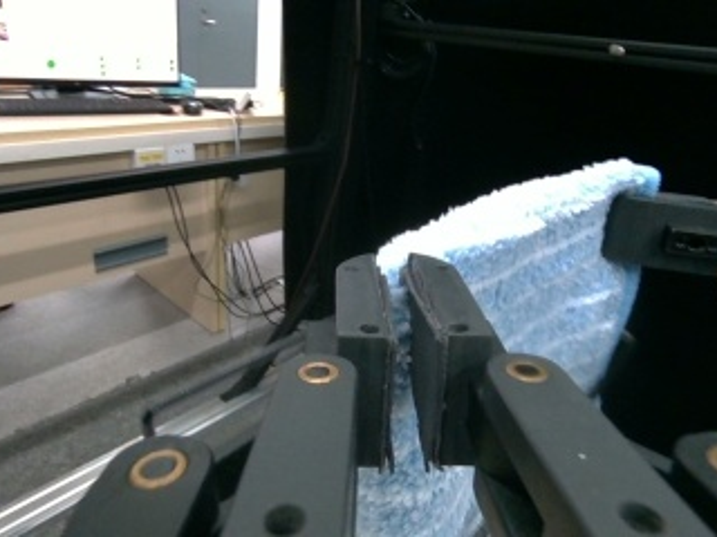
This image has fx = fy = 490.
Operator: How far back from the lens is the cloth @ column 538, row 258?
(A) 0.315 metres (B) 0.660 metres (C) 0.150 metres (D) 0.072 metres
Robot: C
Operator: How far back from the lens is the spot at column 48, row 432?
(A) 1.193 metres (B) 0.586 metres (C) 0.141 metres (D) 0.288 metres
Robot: A
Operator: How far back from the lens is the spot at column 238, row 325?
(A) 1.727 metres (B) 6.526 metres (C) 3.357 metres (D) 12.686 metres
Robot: A
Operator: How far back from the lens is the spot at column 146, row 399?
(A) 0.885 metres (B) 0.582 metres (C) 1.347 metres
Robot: C
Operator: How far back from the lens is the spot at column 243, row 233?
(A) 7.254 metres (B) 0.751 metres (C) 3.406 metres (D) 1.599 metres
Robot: D
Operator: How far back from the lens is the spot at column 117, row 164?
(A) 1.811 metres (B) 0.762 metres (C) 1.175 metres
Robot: C
